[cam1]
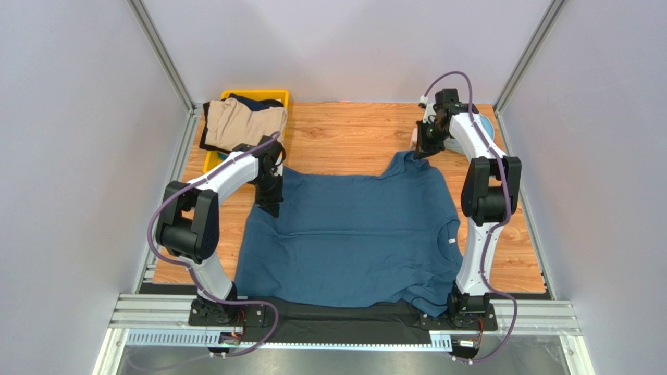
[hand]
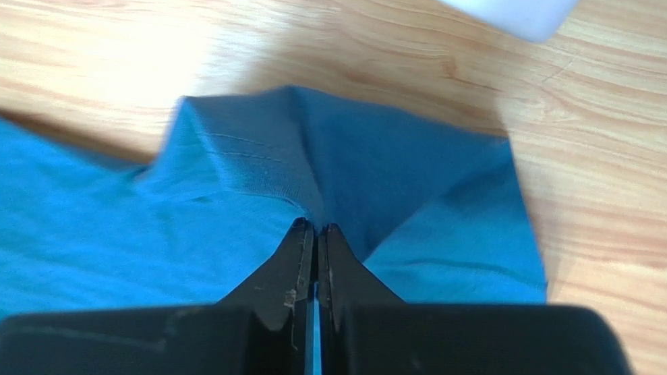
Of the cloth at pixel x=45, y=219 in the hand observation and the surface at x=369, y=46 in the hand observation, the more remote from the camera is the cloth at pixel x=45, y=219 in the hand observation.
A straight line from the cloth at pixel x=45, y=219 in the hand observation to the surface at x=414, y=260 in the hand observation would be 23.9 centimetres long.
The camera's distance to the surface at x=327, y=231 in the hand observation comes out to 13.1 centimetres.
